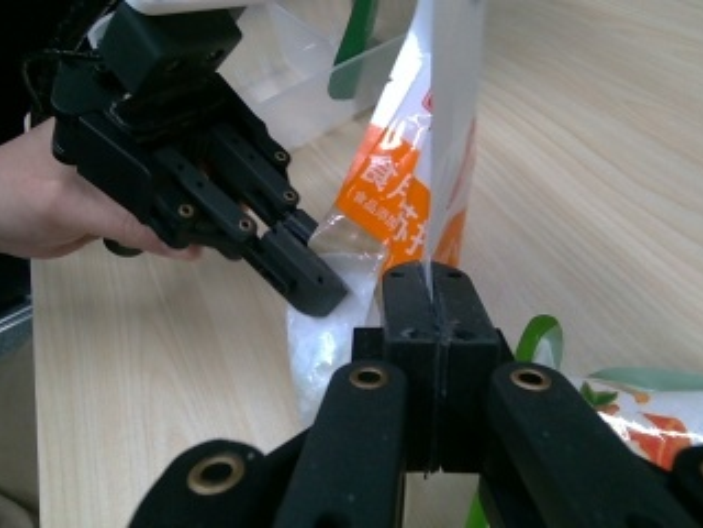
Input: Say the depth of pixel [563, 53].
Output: 372 mm
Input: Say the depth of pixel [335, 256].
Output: 195 mm
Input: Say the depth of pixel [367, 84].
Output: 356 mm
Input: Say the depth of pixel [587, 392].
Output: 162 mm
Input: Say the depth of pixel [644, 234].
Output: 251 mm
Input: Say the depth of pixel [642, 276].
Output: 237 mm
